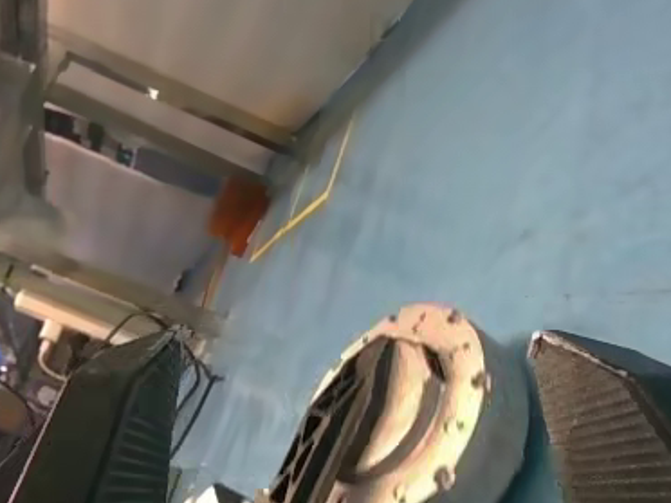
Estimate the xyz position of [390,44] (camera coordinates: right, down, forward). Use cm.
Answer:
(5.9, -22.7, 79.2)

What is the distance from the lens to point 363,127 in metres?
0.764

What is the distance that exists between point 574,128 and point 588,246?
74mm

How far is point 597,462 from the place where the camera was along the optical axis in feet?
0.284

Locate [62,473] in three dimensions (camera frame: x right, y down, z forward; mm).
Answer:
(-26, 21, 64)

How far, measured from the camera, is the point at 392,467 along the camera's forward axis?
0.788 ft

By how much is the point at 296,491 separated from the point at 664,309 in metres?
0.133

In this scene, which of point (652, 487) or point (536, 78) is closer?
point (652, 487)

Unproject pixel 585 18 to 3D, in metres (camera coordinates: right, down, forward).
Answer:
(0.125, -0.117, 0.371)

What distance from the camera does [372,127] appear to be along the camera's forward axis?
73.3 centimetres

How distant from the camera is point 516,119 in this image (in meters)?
0.398

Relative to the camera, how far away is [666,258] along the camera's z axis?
0.242 meters

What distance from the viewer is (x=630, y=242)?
26.2cm

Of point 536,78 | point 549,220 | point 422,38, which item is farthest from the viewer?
point 422,38

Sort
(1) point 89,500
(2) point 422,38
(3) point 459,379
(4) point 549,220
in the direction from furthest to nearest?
1. (2) point 422,38
2. (4) point 549,220
3. (3) point 459,379
4. (1) point 89,500

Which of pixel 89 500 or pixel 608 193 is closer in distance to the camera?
pixel 89 500

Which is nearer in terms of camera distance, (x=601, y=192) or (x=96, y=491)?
(x=96, y=491)

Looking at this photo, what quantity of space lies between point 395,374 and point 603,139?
13.8 centimetres

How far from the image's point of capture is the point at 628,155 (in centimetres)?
28.6

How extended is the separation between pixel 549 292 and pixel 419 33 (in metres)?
0.468

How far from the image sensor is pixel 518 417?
0.245 meters

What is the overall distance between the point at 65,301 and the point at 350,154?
421 mm

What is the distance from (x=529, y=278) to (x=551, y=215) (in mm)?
30
